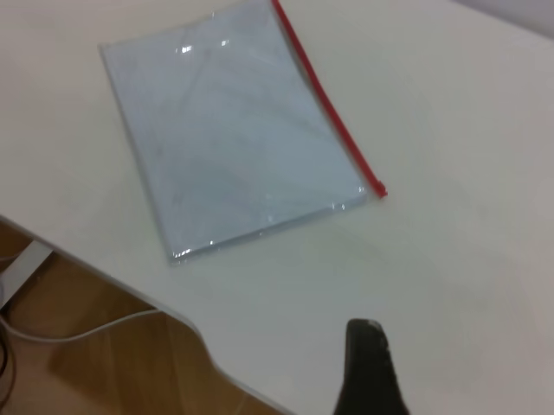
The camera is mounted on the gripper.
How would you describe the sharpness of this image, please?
Slightly soft and blurry.
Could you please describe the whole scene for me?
A clear plastic pouch with a red strip along one edge lies flat on a white tabletop. Past the table's edge at the lower left, a brown floor and a pale cable can be seen. A dark gripper finger pokes into view at the bottom of the picture.
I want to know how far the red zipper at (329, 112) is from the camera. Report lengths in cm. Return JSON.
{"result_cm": 61.6}
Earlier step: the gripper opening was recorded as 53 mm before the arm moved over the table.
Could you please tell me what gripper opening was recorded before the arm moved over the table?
The recorded gripper opening was 53 mm.
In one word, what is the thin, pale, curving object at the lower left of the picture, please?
Cable
